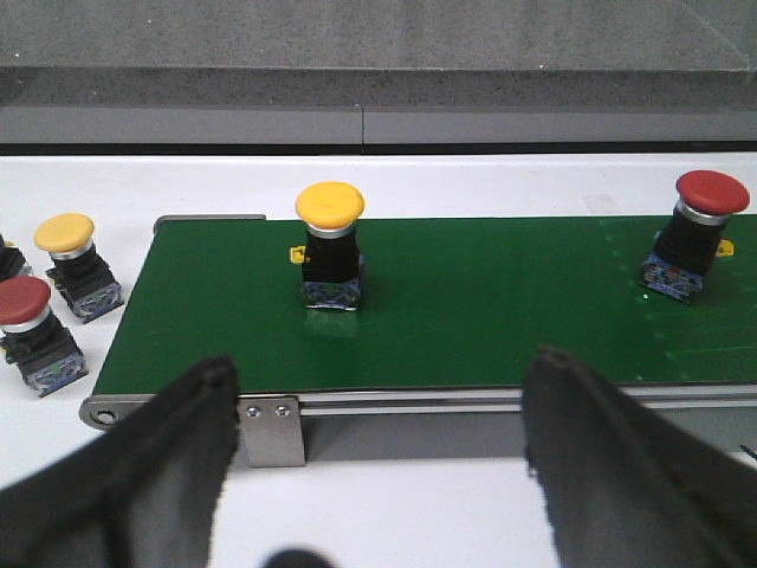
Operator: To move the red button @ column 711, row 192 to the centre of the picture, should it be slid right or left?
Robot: left
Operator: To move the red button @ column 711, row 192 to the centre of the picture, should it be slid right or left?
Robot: left
